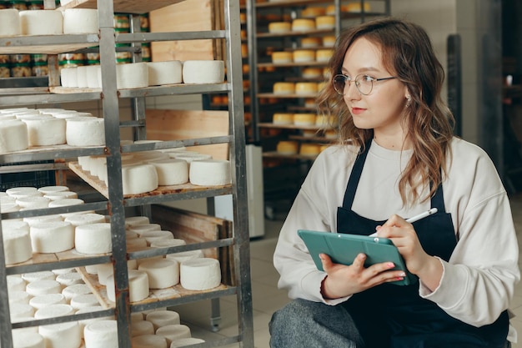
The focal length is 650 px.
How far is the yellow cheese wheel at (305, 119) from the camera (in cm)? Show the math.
Opposite edges: (293, 119), (315, 119)
Physical span: about 23.1 cm
Apparent span = 315 - 293 = 22 px
Distance from the camera = focal length * physical span / apparent span = 650 * 23.1 / 22 = 682.5 cm
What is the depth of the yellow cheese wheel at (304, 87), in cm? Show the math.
Opposite edges: (295, 88), (317, 88)
Physical span: about 23.3 cm
Apparent span = 317 - 295 = 22 px
Distance from the camera = focal length * physical span / apparent span = 650 * 23.3 / 22 = 688.4 cm
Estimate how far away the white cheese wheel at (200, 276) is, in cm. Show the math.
Opposite edges: (179, 274), (221, 274)
Physical span: about 16.3 cm
Apparent span = 221 - 179 = 42 px
Distance from the camera = focal length * physical span / apparent span = 650 * 16.3 / 42 = 252.3 cm
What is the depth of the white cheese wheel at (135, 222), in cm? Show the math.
Opposite edges: (125, 224), (148, 218)
Physical span: about 12.5 cm
Apparent span = sqrt((148 - 125)^2 + (224 - 218)^2) = 24 px
Distance from the camera = focal length * physical span / apparent span = 650 * 12.5 / 24 = 338.5 cm
